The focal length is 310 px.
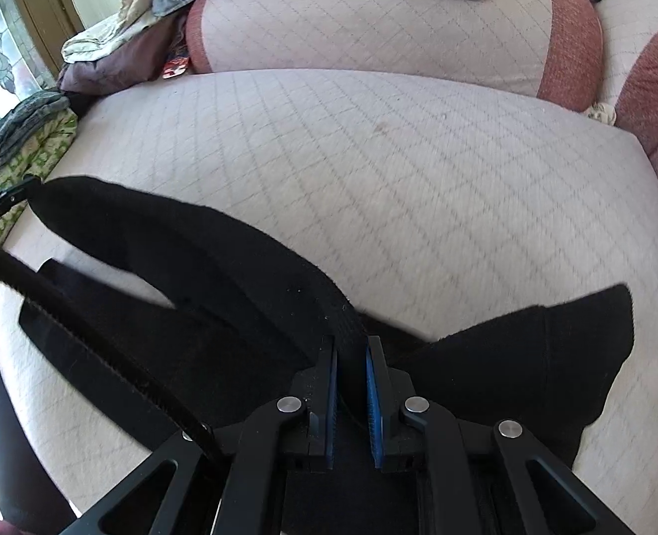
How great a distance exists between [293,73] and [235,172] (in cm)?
25.0

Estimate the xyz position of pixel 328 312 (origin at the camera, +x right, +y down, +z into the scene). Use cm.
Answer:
(0.0, 1.9, 12.7)

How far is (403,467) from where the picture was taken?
0.209 ft

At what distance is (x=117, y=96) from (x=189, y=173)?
19.67 inches

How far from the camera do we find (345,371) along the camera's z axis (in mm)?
115

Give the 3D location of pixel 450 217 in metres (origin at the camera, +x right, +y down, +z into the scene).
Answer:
(0.095, -0.039, 0.226)

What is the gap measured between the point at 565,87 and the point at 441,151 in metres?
0.278

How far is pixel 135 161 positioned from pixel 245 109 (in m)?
0.190

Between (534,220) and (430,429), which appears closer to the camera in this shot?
(430,429)

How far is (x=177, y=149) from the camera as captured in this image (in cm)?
34.9

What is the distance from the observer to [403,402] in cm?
7.8

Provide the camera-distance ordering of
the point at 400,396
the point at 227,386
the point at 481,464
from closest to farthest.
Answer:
the point at 481,464 → the point at 400,396 → the point at 227,386

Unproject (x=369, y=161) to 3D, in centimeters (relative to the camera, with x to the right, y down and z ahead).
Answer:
(3.6, -9.5, 26.3)

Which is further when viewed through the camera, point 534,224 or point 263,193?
point 263,193

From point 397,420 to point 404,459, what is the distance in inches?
0.49

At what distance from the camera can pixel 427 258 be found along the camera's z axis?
8.63 inches

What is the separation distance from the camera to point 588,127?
0.281 metres

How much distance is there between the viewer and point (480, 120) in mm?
293

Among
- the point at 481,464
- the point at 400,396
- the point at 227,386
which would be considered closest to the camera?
the point at 481,464

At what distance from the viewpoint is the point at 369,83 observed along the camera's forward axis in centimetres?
36.7

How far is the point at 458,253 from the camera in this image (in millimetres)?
214

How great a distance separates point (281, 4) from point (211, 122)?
0.258 meters

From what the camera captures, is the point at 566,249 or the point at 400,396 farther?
the point at 566,249
